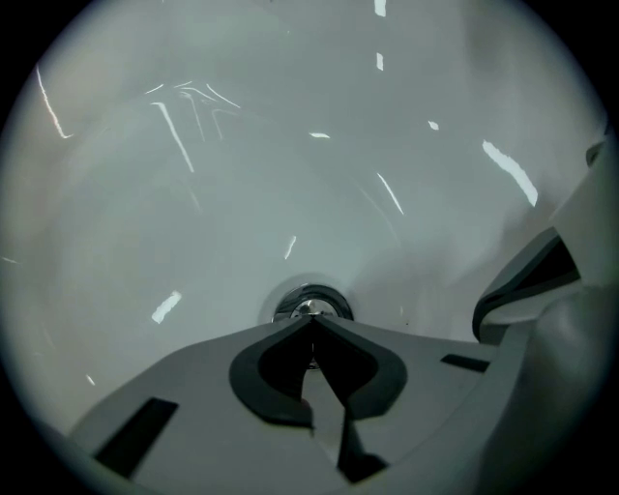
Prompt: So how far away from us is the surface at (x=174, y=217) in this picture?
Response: 11.4 centimeters

